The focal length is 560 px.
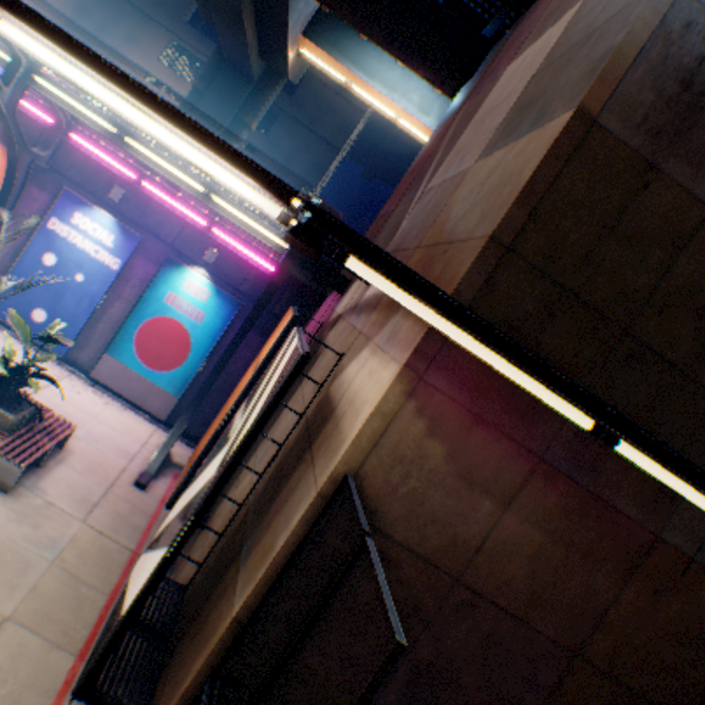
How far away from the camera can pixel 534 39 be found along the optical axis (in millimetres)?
10008

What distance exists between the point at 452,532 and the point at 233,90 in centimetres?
2393

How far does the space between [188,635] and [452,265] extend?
536 cm

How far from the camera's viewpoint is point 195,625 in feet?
22.7

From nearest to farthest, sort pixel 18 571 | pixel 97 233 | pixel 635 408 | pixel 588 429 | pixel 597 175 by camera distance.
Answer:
pixel 588 429, pixel 597 175, pixel 635 408, pixel 18 571, pixel 97 233

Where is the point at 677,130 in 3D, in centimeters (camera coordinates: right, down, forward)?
(319, -220, 549)

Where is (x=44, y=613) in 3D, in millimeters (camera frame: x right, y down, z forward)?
(-4525, 3782, 8360)

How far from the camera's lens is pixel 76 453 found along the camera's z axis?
12.7 m

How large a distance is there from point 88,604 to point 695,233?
9.81 m

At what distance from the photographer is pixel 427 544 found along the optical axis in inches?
229

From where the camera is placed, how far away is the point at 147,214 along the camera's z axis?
1617 cm

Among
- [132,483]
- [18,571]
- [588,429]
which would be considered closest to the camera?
[588,429]

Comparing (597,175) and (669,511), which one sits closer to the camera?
(597,175)

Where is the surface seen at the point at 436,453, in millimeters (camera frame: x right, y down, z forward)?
(821, 977, 5689)

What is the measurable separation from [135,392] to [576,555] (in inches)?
551

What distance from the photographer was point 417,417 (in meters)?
5.61

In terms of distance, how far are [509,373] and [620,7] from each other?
4831mm

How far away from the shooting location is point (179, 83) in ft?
113

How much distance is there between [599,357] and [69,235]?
15.2m

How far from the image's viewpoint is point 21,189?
48.0ft

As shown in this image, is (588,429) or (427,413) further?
(427,413)

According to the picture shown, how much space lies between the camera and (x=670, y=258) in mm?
5677

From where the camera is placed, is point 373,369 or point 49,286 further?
point 49,286
